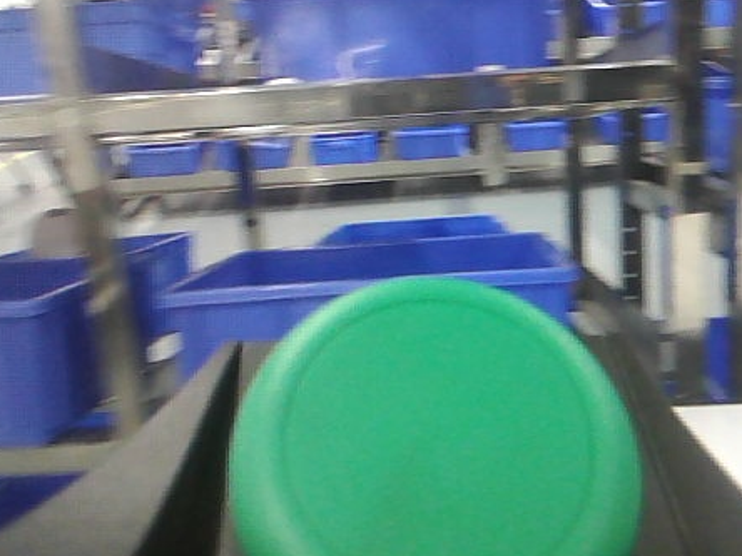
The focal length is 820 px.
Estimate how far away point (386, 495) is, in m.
0.07
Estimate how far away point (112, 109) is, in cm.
87.1
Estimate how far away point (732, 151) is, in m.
0.89
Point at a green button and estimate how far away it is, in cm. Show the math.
Location: (437, 458)
Edges: (233, 449), (635, 449)
Size in the image = 635 - 233 = 402 px
Physical size ~ 3.7 cm
Depth = focal length * physical size / size in the image = 820 * 3.7 / 402 = 7.5 cm
